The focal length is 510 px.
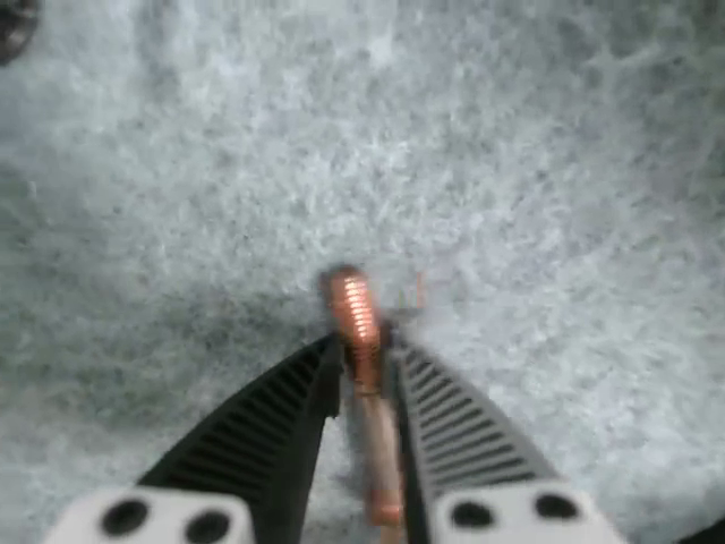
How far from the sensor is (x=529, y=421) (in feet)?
0.442

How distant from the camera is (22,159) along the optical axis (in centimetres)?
11.1

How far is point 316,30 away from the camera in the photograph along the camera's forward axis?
0.320 ft

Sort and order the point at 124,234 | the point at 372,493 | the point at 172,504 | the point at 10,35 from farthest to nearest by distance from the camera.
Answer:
the point at 372,493 > the point at 124,234 > the point at 10,35 > the point at 172,504

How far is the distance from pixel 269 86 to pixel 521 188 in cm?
5.6

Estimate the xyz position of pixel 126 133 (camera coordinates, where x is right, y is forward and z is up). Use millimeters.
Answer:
(-49, 107, 30)

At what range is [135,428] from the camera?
0.141 m

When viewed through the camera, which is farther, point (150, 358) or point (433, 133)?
point (150, 358)

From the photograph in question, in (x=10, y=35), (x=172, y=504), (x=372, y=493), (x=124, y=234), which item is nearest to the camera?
(x=172, y=504)

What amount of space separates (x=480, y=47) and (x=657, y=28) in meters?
0.033

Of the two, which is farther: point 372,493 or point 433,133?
point 372,493

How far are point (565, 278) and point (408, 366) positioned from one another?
0.042m

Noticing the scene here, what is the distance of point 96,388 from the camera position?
5.35 inches

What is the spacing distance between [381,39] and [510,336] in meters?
0.073

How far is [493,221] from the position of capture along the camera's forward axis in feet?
0.367

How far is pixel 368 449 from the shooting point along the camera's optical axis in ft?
0.452

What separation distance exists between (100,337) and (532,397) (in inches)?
4.36

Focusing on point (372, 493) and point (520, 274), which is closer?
point (520, 274)

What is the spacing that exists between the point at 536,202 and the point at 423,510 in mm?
67

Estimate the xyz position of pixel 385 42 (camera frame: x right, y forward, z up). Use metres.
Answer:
(0.005, 0.098, 0.044)

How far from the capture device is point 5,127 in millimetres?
108

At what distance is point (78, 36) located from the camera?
100 millimetres

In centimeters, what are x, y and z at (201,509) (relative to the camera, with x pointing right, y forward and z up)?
(-2.2, 7.1, -3.3)
